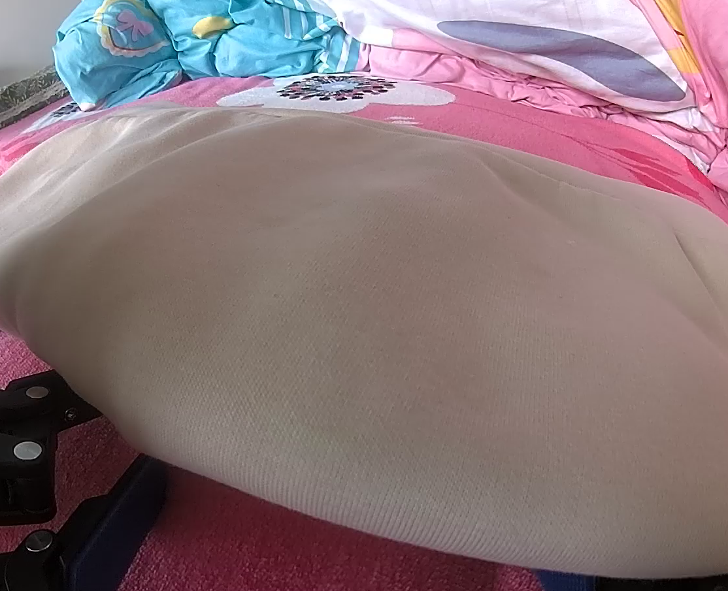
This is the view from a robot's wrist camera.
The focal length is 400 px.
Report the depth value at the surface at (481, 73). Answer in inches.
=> 18.6 in
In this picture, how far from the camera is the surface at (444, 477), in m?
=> 0.062 m
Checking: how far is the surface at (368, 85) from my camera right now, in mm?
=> 448 mm
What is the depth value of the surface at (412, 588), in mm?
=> 95 mm
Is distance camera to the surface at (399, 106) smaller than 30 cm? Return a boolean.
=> false
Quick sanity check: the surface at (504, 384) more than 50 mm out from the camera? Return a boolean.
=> true
